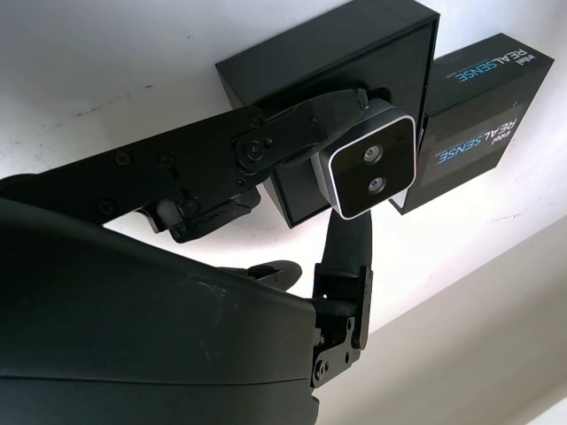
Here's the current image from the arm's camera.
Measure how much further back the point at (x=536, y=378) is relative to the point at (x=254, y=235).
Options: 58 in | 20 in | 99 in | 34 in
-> 20 in
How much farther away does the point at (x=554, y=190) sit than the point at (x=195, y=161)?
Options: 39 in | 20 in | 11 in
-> 20 in
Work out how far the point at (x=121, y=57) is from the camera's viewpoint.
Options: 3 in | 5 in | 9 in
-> 5 in
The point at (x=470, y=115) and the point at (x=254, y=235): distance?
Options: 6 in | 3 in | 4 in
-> 6 in
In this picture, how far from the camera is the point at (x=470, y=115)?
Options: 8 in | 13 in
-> 8 in
